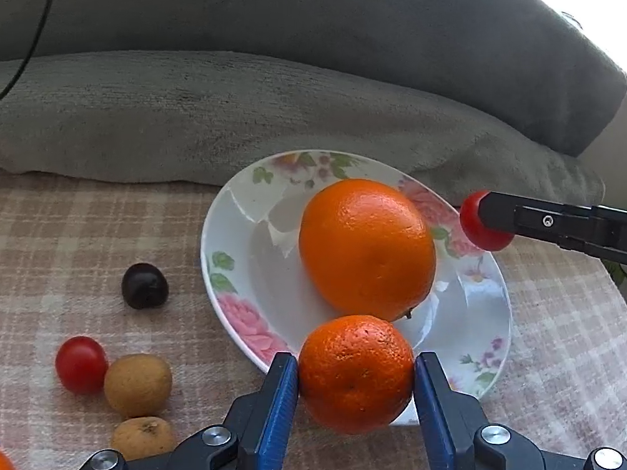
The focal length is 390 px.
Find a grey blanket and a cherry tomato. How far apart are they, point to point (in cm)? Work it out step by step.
Grey blanket: pixel (434, 67), depth ≈ 26.8 cm
Cherry tomato: pixel (486, 239), depth ≈ 18.7 cm
Difference across the image ≈ 14.1 cm
Depth difference = 26.8 - 18.7 = 8.1 cm
Total distance = √(difference across the image² + depth difference²) = √(14.1² + 8.1²) = 16.3 cm
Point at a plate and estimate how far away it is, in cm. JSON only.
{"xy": [264, 298], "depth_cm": 18.3}
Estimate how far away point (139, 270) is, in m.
0.163
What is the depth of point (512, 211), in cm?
16.8
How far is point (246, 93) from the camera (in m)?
0.214
